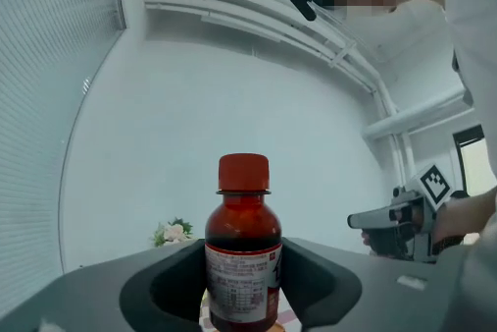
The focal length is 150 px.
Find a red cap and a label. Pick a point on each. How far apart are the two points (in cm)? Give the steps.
Red cap: pixel (242, 172), depth ≈ 9.6 cm
Label: pixel (240, 280), depth ≈ 7.9 cm
Difference in the image plane ≈ 6.8 cm
Depth difference = 9.6 - 7.9 = 1.7 cm
Straight-line distance = sqrt(difference in the image plane^2 + depth difference^2) = sqrt(6.8^2 + 1.7^2) = 7.0 cm
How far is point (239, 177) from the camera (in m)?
0.10
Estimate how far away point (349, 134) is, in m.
1.61
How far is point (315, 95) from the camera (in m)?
1.52
